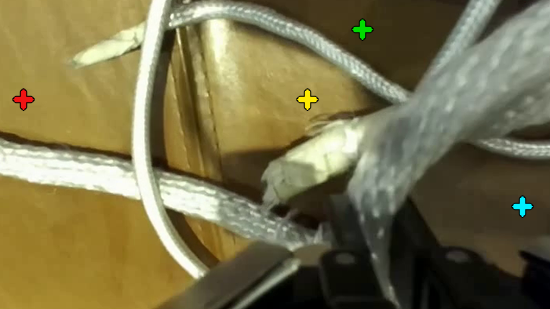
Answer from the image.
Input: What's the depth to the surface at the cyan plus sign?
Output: About 190 mm.
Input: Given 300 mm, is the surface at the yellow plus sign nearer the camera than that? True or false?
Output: True.
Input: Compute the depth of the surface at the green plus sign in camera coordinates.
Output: About 179 mm.
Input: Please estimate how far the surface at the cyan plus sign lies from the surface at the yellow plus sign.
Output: About 79 mm.
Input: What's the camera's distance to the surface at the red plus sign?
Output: About 205 mm.
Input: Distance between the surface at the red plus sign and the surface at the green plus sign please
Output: About 120 mm.
